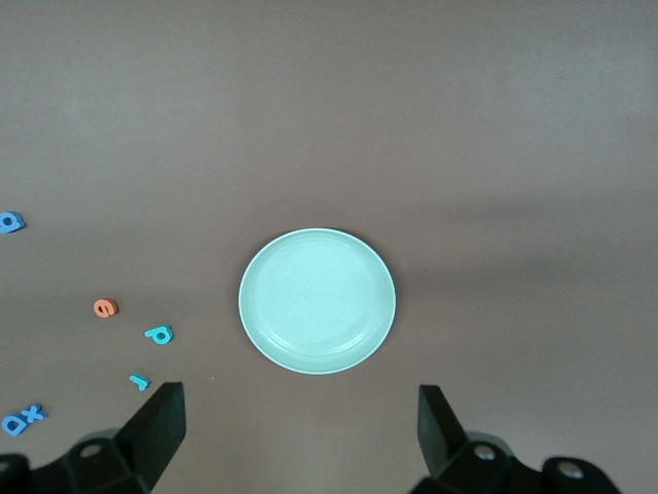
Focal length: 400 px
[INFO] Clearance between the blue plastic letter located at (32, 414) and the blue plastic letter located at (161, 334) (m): 0.200
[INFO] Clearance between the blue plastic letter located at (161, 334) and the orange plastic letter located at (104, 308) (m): 0.046
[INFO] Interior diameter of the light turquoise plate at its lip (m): 0.187
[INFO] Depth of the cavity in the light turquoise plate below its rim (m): 0.019
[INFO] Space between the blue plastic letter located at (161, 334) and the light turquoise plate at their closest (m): 0.105
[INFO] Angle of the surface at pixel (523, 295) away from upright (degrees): 90
